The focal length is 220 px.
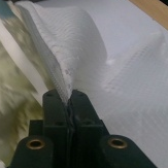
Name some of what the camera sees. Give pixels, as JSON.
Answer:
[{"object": "mesh bag", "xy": [135, 98]}]

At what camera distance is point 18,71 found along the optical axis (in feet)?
0.461

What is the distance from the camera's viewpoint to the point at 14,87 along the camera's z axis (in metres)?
0.140

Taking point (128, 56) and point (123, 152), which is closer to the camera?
point (123, 152)

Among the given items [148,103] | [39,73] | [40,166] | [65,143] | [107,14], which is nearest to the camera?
[40,166]

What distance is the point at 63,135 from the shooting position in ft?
0.256

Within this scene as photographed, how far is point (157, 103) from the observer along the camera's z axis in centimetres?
30.5

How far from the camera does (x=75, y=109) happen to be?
0.091 m

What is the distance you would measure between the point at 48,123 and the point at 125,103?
220 millimetres

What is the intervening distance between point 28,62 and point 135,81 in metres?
0.207

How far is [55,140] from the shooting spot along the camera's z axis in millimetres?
78

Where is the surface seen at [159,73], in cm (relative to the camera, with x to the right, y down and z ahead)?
(10.5, -1.4, 34.5)

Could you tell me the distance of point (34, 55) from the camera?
14.4 cm

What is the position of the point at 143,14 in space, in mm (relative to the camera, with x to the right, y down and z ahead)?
(107, -127, 443)

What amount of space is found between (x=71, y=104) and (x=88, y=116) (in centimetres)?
1.4

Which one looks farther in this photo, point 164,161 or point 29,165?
point 164,161

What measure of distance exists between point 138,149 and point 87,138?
1.7cm

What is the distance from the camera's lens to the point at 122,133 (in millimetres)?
265
